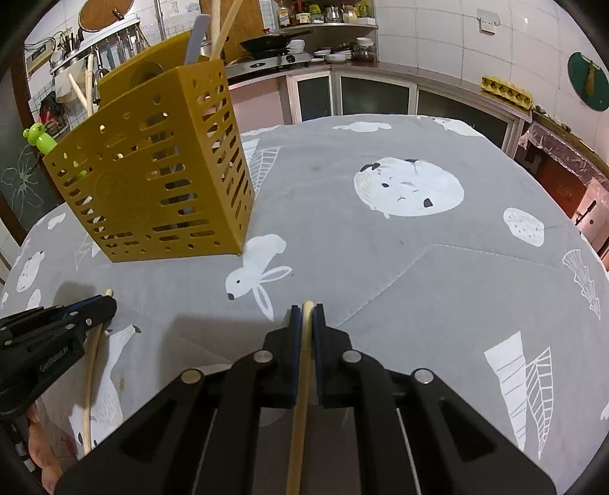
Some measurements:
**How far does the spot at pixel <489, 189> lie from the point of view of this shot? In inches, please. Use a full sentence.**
Along the camera's viewing axis, the spot at pixel <489, 189> is 7.3 inches out.

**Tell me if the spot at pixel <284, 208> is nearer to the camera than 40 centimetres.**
yes

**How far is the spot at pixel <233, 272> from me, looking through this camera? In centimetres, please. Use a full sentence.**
The estimated depth of the spot at pixel <233, 272> from the camera is 15.2 centimetres.

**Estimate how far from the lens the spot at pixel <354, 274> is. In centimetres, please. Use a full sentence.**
The range from the camera to the spot at pixel <354, 274> is 14.2 centimetres.

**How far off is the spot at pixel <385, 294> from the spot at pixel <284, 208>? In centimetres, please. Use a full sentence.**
The Euclidean distance from the spot at pixel <284, 208> to the spot at pixel <385, 294> measures 10.4 centimetres.

